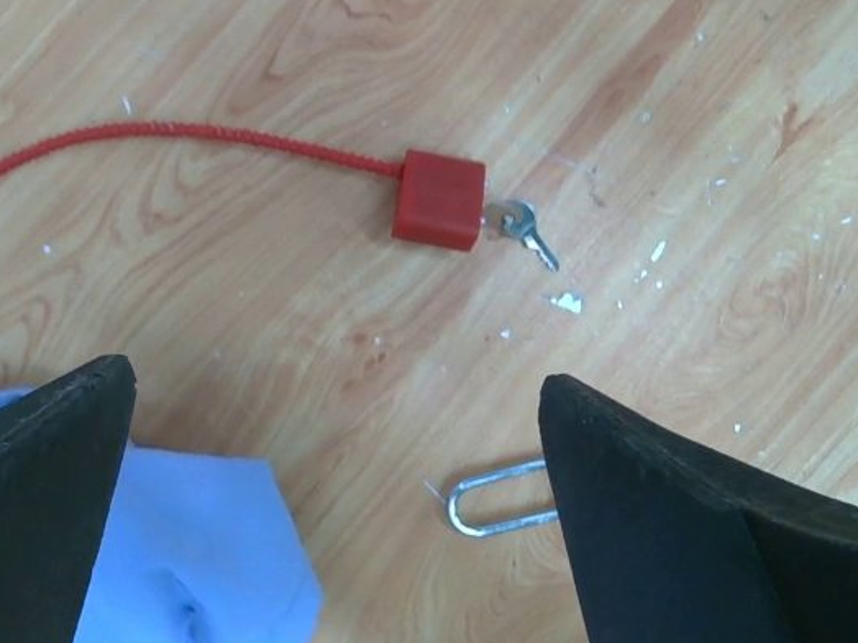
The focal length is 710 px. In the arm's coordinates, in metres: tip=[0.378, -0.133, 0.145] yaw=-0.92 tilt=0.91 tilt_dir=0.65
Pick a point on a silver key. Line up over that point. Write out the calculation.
Silver key: pixel (520, 215)
Spot straight below the gripper: (337, 353)
Error right in the picture ≈ 0.072 m
Error up in the picture ≈ 0.056 m
Picture right, in the arm's axes = (cos(yaw), sin(yaw)) = (cos(-0.92), sin(-0.92)) = (0.606, -0.796)
Picture up, in the arm's axes = (-sin(yaw), cos(yaw)) = (0.796, 0.606)
Move = error right × picture right + error up × picture up = 0.072 × (0.606, -0.796) + 0.056 × (0.796, 0.606) = (0.088, -0.023) m
Target = tip + move = (0.378, -0.133) + (0.088, -0.023) = (0.466, -0.156) m
Length of the move = √(0.088² + (-0.023)²) = 0.091 m
Lined up before moving (within 0.02 m)? 0.091 ≥ 0.02, so no
